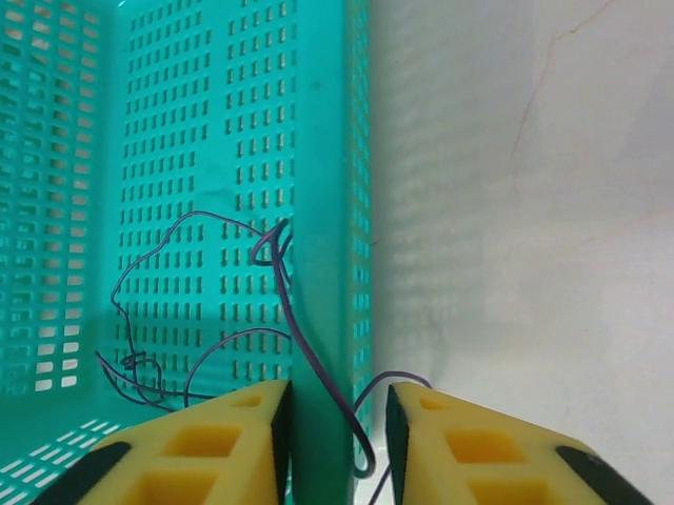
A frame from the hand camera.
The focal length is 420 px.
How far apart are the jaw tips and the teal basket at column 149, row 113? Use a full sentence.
The teal basket at column 149, row 113 is located 23.9 cm from the end effector's fingertips.
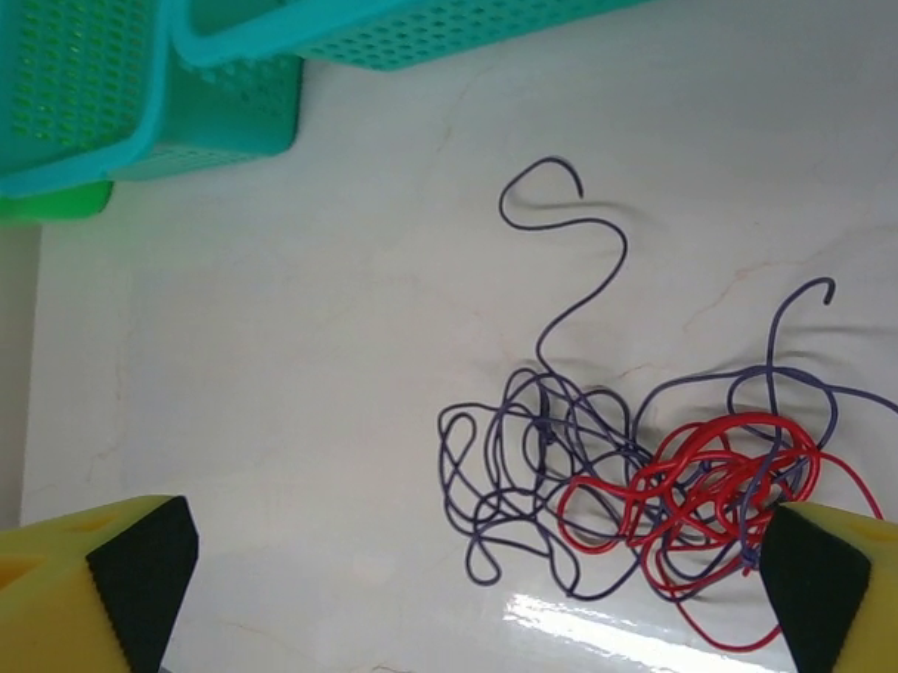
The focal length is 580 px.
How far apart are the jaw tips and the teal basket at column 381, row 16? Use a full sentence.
The teal basket at column 381, row 16 is located 17.8 cm from the end effector's fingertips.
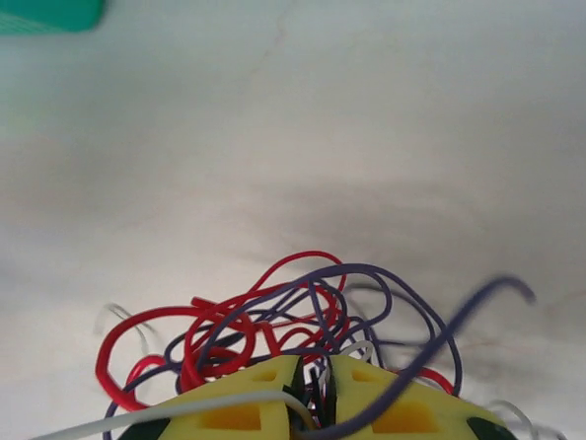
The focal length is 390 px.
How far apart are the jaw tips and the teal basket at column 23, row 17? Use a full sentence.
The teal basket at column 23, row 17 is located 23.1 cm from the end effector's fingertips.
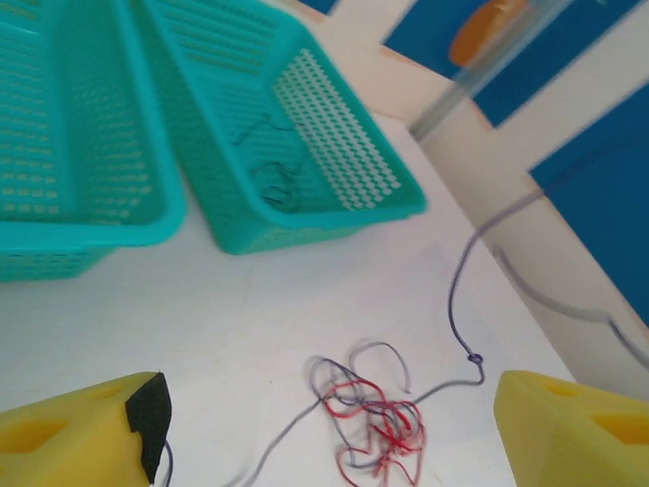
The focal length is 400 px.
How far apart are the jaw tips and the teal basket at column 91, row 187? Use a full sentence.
The teal basket at column 91, row 187 is located 29.1 cm from the end effector's fingertips.
